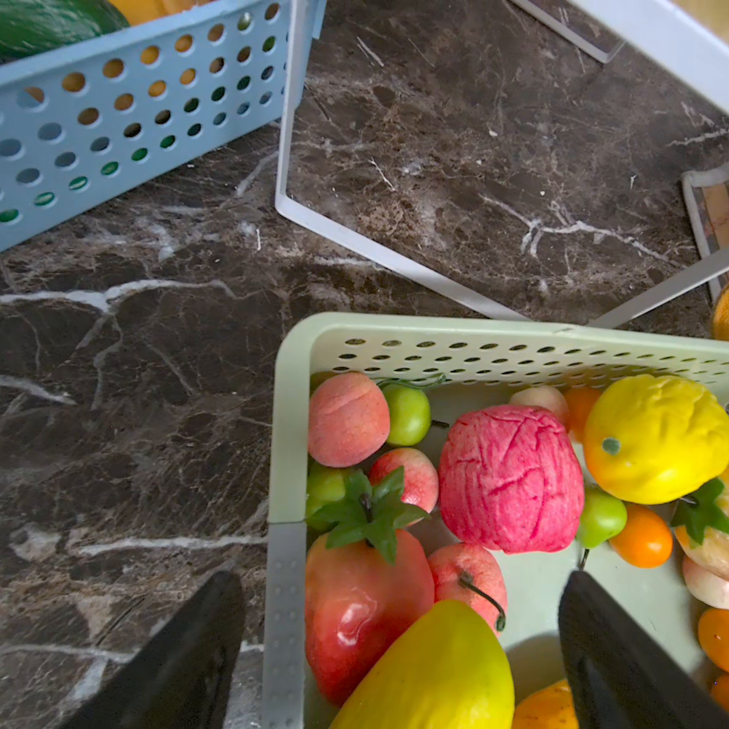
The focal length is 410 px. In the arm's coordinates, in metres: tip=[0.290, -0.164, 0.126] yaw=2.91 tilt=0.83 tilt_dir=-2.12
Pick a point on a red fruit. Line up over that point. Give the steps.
Red fruit: pixel (357, 606)
Going straight down, the gripper lands at: (337, 563)
Offset right in the image ≈ 0.007 m
Offset up in the image ≈ -0.014 m
Image right, in the arm's axes = (cos(yaw), sin(yaw)) = (cos(2.91), sin(2.91)) = (-0.973, 0.230)
Image up, in the arm's axes = (-sin(yaw), cos(yaw)) = (-0.230, -0.973)
Move = offset right * image right + offset up * image up = 0.007 * (-0.973, 0.230) + (-0.014) * (-0.230, -0.973) = (-0.004, 0.015) m
Target = tip + move = (0.290, -0.164) + (-0.004, 0.015) = (0.286, -0.149) m
Distance to move = sqrt((-0.004)^2 + 0.015^2) = 0.016 m
Already lined up (within 0.02 m)? 0.016 < 0.02, so yes
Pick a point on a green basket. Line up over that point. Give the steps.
Green basket: pixel (516, 354)
Going straight down, the gripper lands at: (337, 563)
Offset right in the image ≈ 0.077 m
Offset up in the image ≈ 0.082 m
Image right, in the arm's axes = (cos(yaw), sin(yaw)) = (cos(2.91), sin(2.91)) = (-0.973, 0.230)
Image up, in the arm's axes = (-sin(yaw), cos(yaw)) = (-0.230, -0.973)
Move = offset right * image right + offset up * image up = 0.077 * (-0.973, 0.230) + 0.082 * (-0.230, -0.973) = (-0.094, -0.062) m
Target = tip + move = (0.290, -0.164) + (-0.094, -0.062) = (0.196, -0.226) m
Distance to move = sqrt((-0.094)^2 + (-0.062)^2) = 0.113 m
Already lined up (within 0.02 m)? 0.113 >= 0.02, so no
